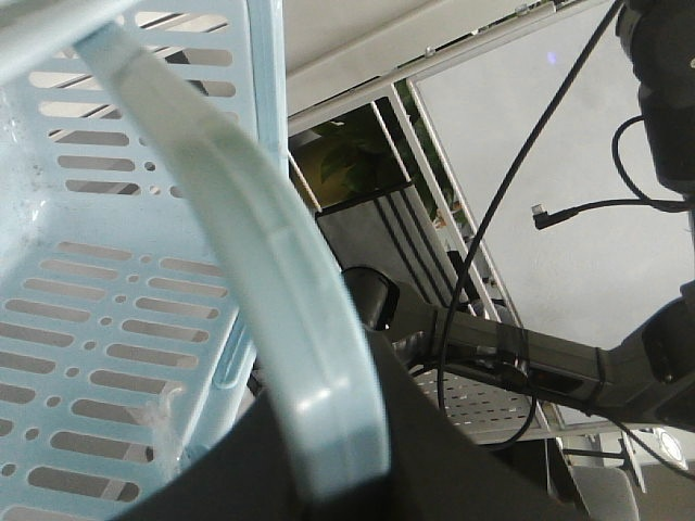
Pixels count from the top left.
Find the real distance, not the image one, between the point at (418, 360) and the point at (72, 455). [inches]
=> About 12.4 in apart.
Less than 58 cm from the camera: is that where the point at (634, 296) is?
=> Nope.
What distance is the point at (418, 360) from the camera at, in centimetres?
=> 49.2 cm, roughly.
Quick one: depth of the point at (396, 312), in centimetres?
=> 49.0 cm.
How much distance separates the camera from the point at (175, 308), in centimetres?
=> 31.1 cm or so.
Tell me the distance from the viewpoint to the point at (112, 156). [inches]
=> Approximately 12.6 in.
